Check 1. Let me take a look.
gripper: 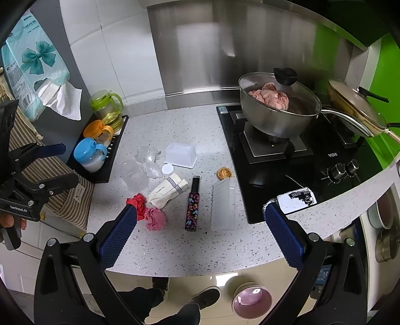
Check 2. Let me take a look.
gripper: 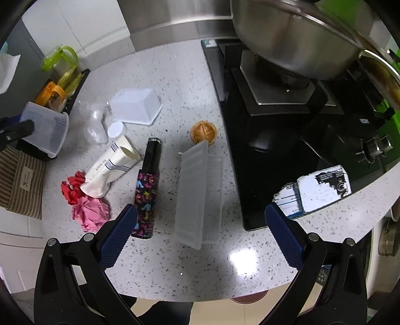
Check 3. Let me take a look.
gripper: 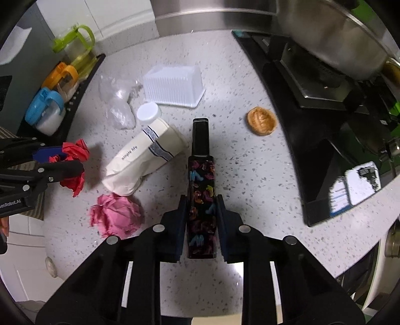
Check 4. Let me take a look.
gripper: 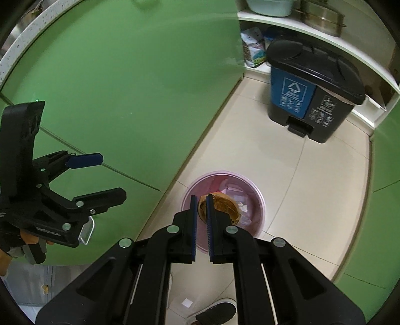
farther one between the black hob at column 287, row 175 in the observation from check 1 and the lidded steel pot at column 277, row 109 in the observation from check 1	the black hob
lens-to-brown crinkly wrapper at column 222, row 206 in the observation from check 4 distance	0.13 m
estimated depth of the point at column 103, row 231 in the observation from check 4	0.41 m
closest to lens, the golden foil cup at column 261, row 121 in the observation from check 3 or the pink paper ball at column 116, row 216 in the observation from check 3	the pink paper ball
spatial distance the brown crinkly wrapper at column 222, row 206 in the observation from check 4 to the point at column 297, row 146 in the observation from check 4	0.68 m
